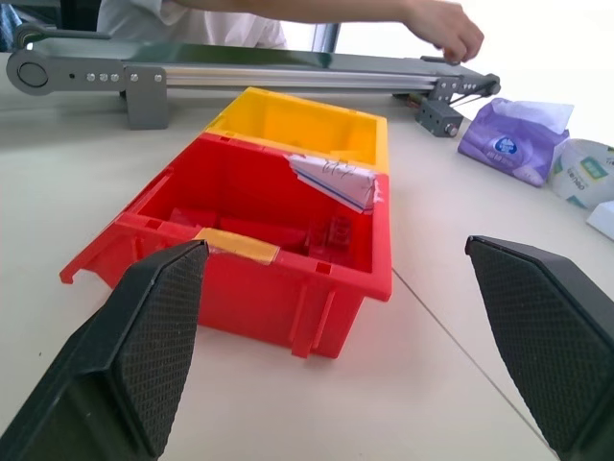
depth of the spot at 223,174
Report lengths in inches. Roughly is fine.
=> 11 in.
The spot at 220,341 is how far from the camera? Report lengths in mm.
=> 225 mm.
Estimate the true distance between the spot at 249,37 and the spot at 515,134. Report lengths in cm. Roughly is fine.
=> 58 cm.
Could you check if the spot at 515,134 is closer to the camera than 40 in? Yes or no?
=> Yes.
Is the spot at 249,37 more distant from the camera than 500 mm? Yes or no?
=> Yes.
